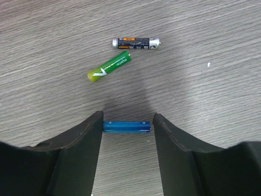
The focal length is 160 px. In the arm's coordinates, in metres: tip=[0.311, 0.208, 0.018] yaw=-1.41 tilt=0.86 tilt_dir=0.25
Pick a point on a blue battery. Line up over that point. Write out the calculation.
Blue battery: at (126, 127)
Going straight down, the gripper lands at: (128, 116)
Error right in the picture ≈ 0.000 m
Error up in the picture ≈ -0.008 m
Picture right, in the arm's axes = (cos(yaw), sin(yaw)) = (cos(-1.41), sin(-1.41)) = (0.160, -0.987)
Picture up, in the arm's axes = (-sin(yaw), cos(yaw)) = (0.987, 0.160)
Move = error right · picture right + error up · picture up = 0.000 · (0.160, -0.987) + (-0.008) · (0.987, 0.160) = (-0.008, -0.001) m
Goal = tip + move = (0.311, 0.208) + (-0.008, -0.001) = (0.303, 0.207) m
Length of the move = √((-0.008)² + (-0.001)²) = 0.008 m
Lined up already (within 0.02 m)? 0.008 < 0.02, so yes
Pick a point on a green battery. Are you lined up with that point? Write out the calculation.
Green battery: at (109, 68)
Going straight down, the gripper lands at: (128, 116)
Error right in the picture ≈ -0.017 m
Error up in the picture ≈ 0.045 m
Picture right, in the arm's axes = (cos(yaw), sin(yaw)) = (cos(-1.41), sin(-1.41)) = (0.160, -0.987)
Picture up, in the arm's axes = (-sin(yaw), cos(yaw)) = (0.987, 0.160)
Move = error right · picture right + error up · picture up = -0.017 · (0.160, -0.987) + 0.045 · (0.987, 0.160) = (0.042, 0.024) m
Goal = tip + move = (0.311, 0.208) + (0.042, 0.024) = (0.353, 0.232) m
Length of the move = √(0.042² + 0.024²) = 0.048 m
Lined up (within 0.02 m)? 0.048 ≥ 0.02, so no
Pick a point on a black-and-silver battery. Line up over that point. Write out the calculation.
Black-and-silver battery: at (135, 43)
Going straight down, the gripper lands at: (128, 116)
Error right in the picture ≈ 0.007 m
Error up in the picture ≈ 0.067 m
Picture right, in the arm's axes = (cos(yaw), sin(yaw)) = (cos(-1.41), sin(-1.41)) = (0.160, -0.987)
Picture up, in the arm's axes = (-sin(yaw), cos(yaw)) = (0.987, 0.160)
Move = error right · picture right + error up · picture up = 0.007 · (0.160, -0.987) + 0.067 · (0.987, 0.160) = (0.067, 0.004) m
Goal = tip + move = (0.311, 0.208) + (0.067, 0.004) = (0.378, 0.212) m
Length of the move = √(0.067² + 0.004²) = 0.067 m
Lined up already (within 0.02 m)? 0.067 ≥ 0.02, so no
